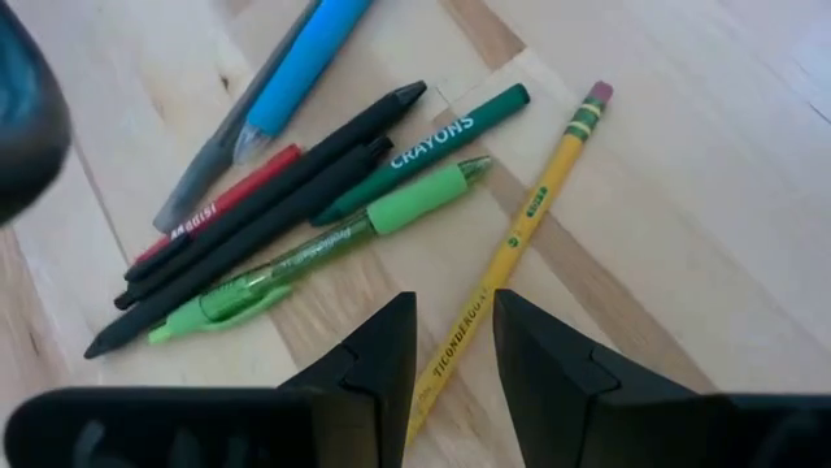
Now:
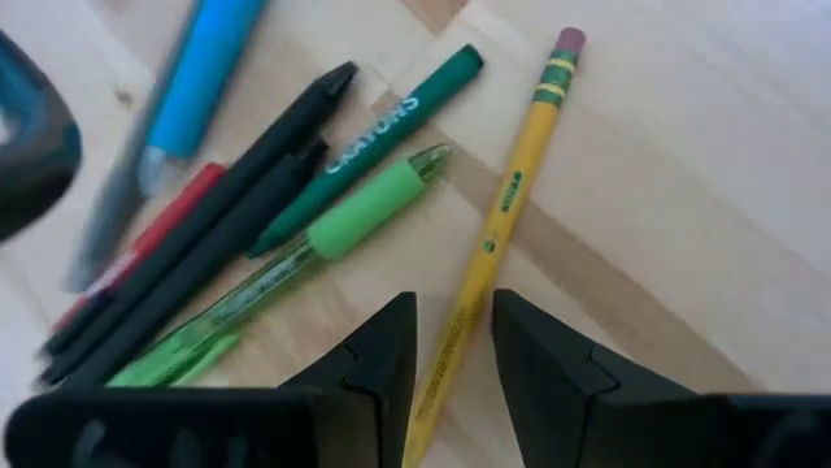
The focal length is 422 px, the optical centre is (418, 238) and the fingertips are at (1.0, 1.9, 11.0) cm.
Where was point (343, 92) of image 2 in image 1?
[411, 104]
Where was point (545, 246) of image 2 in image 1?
[558, 249]
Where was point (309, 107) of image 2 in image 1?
[383, 111]
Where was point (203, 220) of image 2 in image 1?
[280, 189]
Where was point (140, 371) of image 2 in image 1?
[204, 306]
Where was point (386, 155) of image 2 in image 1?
[438, 159]
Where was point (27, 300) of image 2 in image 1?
[115, 234]
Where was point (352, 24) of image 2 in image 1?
[426, 51]
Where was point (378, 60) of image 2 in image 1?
[443, 83]
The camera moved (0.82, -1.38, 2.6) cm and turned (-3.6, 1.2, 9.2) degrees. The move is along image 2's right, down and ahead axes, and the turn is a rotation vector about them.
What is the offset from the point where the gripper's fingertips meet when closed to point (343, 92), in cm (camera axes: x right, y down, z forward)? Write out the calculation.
In image 1: (411, 104)
Lens distortion: small
With the camera's turn undone = (411, 104) rotated by (3.6, -1.2, -9.2) degrees = (378, 78)
Disparity in x = 378 - 343 = 35 px
Pixels from centre = 378 - 418 = -40 px
Depth = (focal length * move right - pixels from centre * move ahead) / disparity = (422 * 0.82 - (-40) * 2.6) / 35 = (346.04 - (-104)) / 35 = 450.04 / 35 = 12.9 cm
Right of the camera = (x - centre x) * depth / focal length = (343 - 418) * 12.9 / 422 = -2.3 cm
Down from the camera = (y - centre y) * depth / focal length = (92 - 238) * 12.9 / 422 = -4.5 cm
Offset = (right, down, depth) - fingertips = (-2.3, -4.5, 12.9) - (1.0, 1.9, 11.0) = (-3.3, -6.4, 1.9) cm
If I closed now, would that point be between the fingertips? no
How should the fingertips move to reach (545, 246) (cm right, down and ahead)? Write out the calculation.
In image 1: (558, 249)
Lens distortion: small
With the camera's turn undone = (558, 249) rotated by (3.6, -1.2, -9.2) degrees = (546, 201)
Disparity in y = 201 - 246 = -45 px
Pixels from centre = 201 - 238 = -37 px
Depth = (focal length * move down - pixels from centre * move ahead) / disparity = (422 * (-1.38) - (-37) * 2.6) / (-45) = (-582.36 - (-96.2)) / (-45) = -486.16 / (-45) = 10.8 cm
Right of the camera = (x - centre x) * depth / focal length = (545 - 418) * 10.8 / 422 = 3.3 cm
Down from the camera = (y - centre y) * depth / focal length = (246 - 238) * 10.8 / 422 = 0.2 cm
Offset = (right, down, depth) - fingertips = (3.3, 0.2, 10.8) - (1.0, 1.9, 11.0) = (2.3, -1.7, -0.2) cm
If I closed now, would that point be between the fingertips? maybe
